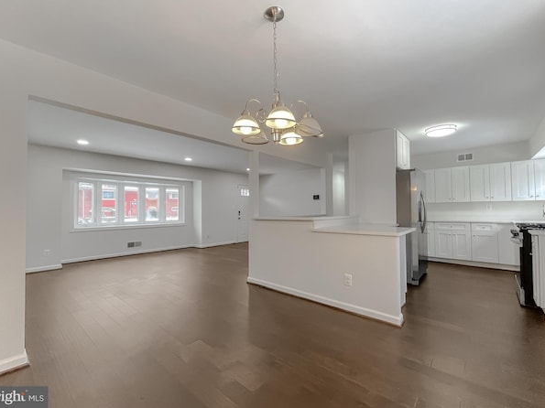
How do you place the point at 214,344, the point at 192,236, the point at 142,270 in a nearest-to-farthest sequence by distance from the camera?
the point at 214,344 → the point at 142,270 → the point at 192,236

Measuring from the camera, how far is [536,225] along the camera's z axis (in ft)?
10.2

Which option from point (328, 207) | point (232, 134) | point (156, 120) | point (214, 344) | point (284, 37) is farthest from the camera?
point (328, 207)

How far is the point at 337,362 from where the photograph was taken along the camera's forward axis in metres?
1.96

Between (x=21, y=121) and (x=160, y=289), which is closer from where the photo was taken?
(x=21, y=121)

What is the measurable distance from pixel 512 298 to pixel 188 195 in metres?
7.58

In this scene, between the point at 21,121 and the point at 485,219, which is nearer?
the point at 21,121

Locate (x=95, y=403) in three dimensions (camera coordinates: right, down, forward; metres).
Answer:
(-1.10, 1.24, 1.57)

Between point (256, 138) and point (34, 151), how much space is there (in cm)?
529

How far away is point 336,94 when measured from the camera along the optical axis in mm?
2887

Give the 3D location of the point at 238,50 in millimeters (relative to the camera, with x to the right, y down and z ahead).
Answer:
(-278, -1262, 2065)

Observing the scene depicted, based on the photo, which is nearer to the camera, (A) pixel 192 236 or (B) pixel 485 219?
(B) pixel 485 219

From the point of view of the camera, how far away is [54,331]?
2.49 metres

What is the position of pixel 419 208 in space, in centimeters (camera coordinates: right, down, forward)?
(251, 7, 424)

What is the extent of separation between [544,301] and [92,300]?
538cm

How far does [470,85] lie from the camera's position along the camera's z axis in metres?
2.65

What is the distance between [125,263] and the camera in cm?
556

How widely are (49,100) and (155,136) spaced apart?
89.0 inches

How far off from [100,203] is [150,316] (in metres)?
4.67

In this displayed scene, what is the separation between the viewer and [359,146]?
4.45m

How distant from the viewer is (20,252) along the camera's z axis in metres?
2.02

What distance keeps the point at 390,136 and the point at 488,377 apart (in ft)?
10.9

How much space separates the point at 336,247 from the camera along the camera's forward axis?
3.10 meters
